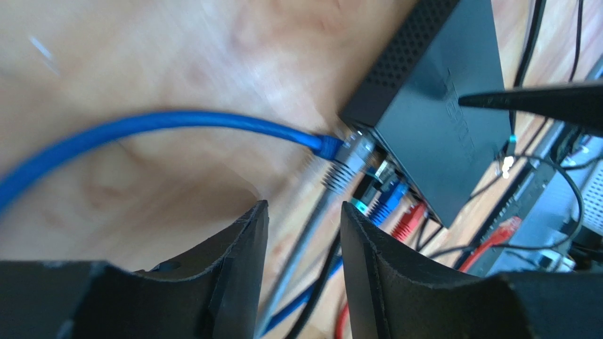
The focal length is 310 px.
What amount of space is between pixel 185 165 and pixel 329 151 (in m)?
0.069

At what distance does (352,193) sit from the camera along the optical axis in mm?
190

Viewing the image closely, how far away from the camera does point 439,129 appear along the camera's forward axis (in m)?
0.178

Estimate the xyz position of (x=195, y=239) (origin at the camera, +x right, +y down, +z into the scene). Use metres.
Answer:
(-0.049, 0.030, 0.136)

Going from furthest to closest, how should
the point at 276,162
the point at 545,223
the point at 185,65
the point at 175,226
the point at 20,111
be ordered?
1. the point at 545,223
2. the point at 276,162
3. the point at 175,226
4. the point at 185,65
5. the point at 20,111

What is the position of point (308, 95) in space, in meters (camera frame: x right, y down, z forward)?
(0.001, -0.036, 0.143)

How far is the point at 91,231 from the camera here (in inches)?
4.24

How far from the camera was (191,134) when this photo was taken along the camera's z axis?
0.116 m

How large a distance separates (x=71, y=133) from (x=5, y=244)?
0.131 ft

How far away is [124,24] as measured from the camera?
0.091 meters

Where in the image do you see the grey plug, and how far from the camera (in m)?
[347, 158], 0.152 m

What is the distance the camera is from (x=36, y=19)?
3.13 inches

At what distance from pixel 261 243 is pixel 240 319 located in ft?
0.130

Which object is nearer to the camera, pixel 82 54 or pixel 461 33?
pixel 82 54

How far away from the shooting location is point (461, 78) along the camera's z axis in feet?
0.568

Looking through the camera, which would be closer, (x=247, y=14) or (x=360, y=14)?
(x=247, y=14)

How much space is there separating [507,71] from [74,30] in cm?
30.6

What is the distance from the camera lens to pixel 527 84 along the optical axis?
1.005 feet
